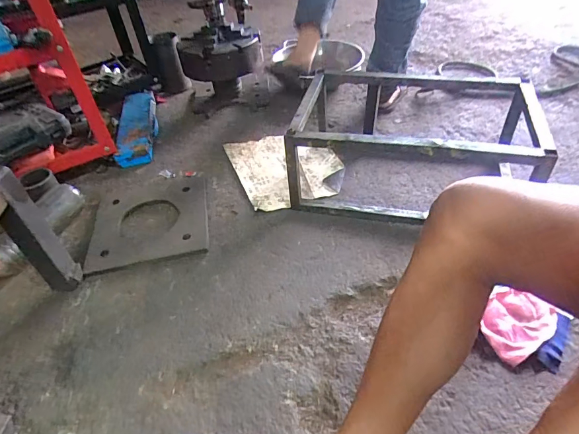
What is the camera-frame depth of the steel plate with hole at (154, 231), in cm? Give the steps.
Edge pixels: (91, 234), (207, 210)
Physical size parallel to the image plane ~ 32.0 cm
Apparent size = sqrt((207 - 91)**2 + (234 - 210)**2) = 118 px
Focal length ~ 390 px
Depth = focal length * physical size / apparent size = 390 * 32.0 / 118 = 105.8 cm
